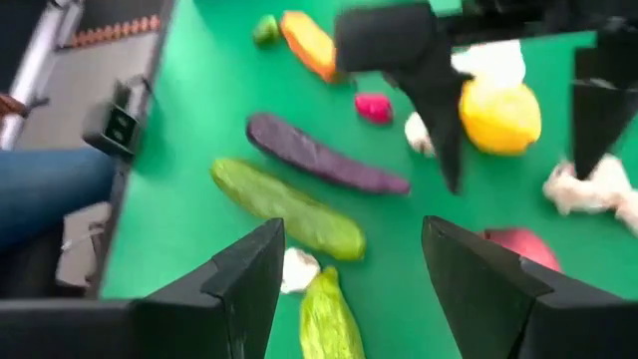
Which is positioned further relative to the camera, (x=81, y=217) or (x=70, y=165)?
(x=81, y=217)

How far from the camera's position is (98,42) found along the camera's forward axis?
6.570 feet

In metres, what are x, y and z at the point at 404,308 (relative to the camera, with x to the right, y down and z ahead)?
(0.067, 0.101, 0.250)

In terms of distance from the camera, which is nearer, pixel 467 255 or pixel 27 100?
pixel 467 255

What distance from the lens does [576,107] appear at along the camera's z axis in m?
0.185

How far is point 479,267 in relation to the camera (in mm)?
71

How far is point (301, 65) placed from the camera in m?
0.377

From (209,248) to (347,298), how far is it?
14.0cm

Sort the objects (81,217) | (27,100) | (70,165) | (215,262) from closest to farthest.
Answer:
1. (215,262)
2. (70,165)
3. (81,217)
4. (27,100)

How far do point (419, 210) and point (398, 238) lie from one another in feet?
0.100

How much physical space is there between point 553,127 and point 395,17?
229 millimetres

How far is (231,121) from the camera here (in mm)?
369

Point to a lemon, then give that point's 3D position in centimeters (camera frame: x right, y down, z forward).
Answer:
(502,118), at (14.4, -4.6, 25.1)

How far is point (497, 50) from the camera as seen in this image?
0.908ft

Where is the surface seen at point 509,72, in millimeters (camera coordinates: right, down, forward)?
(166, -91, 278)

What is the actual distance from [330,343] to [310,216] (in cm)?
9.2

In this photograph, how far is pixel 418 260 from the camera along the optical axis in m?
0.262

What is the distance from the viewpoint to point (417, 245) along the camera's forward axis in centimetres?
26.7
